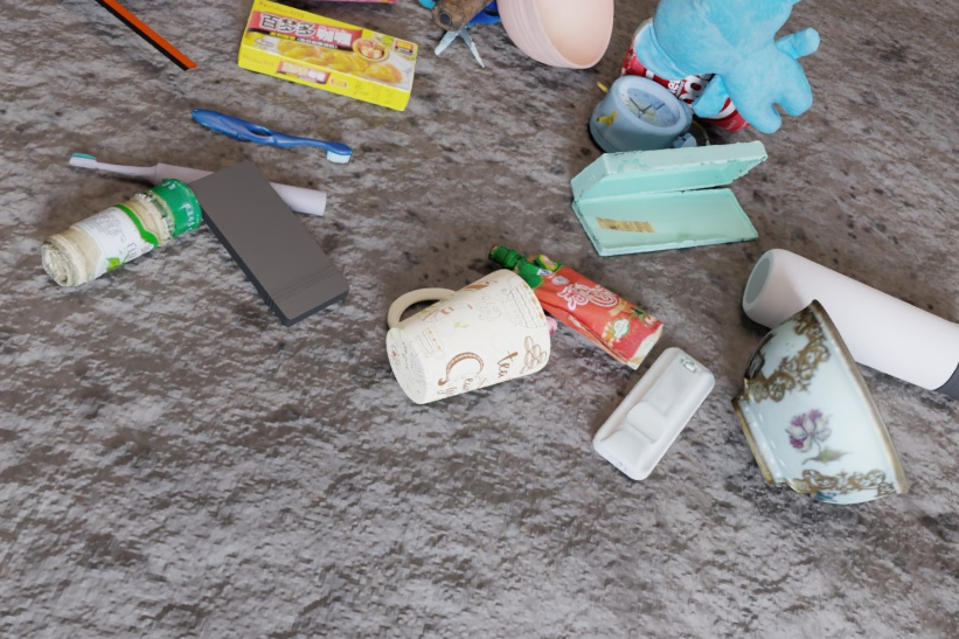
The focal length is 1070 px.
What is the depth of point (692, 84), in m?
1.078
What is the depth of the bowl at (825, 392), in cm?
82.1
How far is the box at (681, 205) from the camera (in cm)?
98.8
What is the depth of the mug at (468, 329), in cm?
79.4
